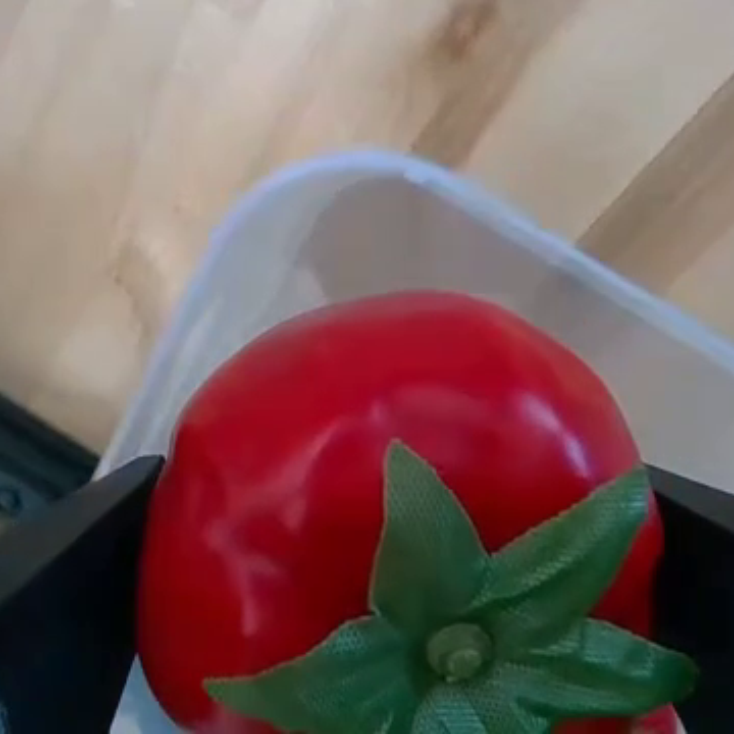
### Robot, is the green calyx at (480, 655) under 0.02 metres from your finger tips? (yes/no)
no

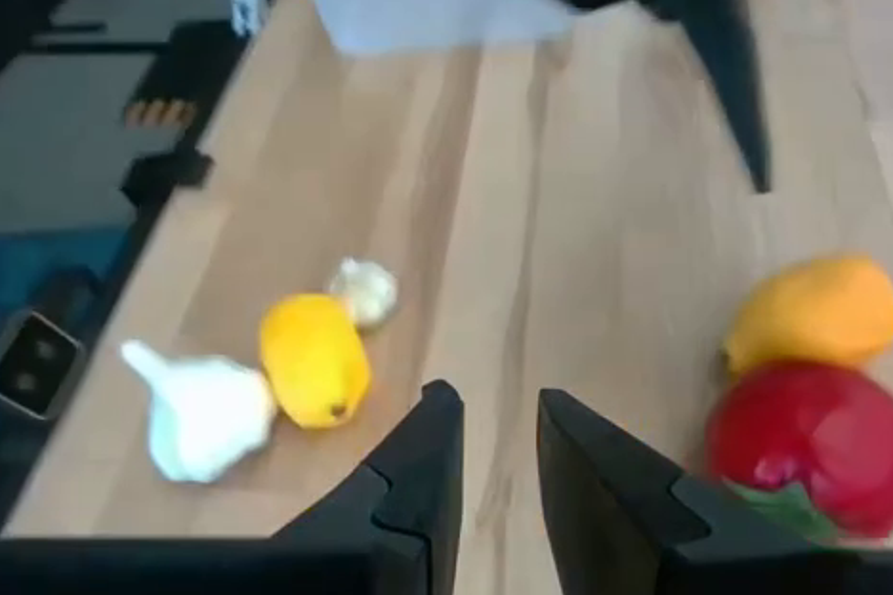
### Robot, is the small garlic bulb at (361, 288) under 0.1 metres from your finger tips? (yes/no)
no

